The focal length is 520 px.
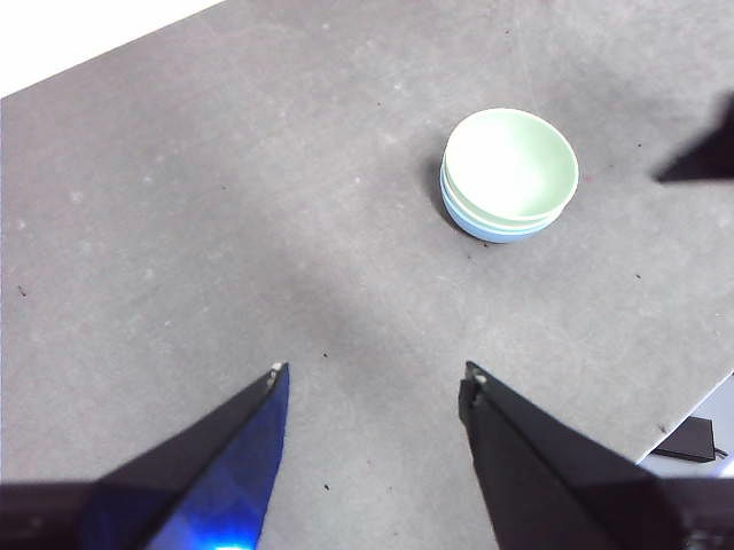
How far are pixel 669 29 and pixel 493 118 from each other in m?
0.386

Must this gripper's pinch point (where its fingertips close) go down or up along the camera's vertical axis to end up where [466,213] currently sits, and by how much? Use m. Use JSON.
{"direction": "up", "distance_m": 0.094}

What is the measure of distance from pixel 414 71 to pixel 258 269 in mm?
353

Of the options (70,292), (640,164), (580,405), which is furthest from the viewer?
(640,164)

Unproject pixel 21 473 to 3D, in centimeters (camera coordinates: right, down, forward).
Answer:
(-32.1, 18.0, 47.1)

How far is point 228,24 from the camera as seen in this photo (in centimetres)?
73.9

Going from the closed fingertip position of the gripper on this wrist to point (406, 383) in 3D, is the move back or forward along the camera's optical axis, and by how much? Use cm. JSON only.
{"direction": "forward", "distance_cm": 38.2}

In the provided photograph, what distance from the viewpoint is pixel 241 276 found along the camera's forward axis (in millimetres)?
563

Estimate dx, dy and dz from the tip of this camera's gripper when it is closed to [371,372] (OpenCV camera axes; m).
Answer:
(-0.004, 0.070, 0.385)

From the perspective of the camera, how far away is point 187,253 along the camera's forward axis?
0.575 metres

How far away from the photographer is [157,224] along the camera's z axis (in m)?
0.591

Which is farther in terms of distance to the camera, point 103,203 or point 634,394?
point 103,203

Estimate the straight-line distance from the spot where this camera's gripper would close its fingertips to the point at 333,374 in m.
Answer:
0.393

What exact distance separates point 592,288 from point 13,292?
61.7cm

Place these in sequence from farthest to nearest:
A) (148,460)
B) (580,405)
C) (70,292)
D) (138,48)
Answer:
(138,48) > (70,292) > (580,405) > (148,460)

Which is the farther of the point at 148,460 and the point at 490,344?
the point at 490,344

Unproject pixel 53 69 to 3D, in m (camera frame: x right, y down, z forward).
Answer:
(-0.424, -0.272, 0.687)

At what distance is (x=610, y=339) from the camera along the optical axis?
54.2cm

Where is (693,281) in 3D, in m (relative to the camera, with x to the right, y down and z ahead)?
(0.349, 0.006, 0.575)

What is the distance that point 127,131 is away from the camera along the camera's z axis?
64.9 centimetres

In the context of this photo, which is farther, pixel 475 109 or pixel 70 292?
pixel 475 109

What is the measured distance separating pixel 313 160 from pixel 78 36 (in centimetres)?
35.3

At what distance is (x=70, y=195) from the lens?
0.606m

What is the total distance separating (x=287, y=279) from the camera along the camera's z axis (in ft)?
1.846

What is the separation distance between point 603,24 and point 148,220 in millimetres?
684

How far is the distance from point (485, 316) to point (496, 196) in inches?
6.12

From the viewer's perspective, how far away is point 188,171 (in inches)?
24.59
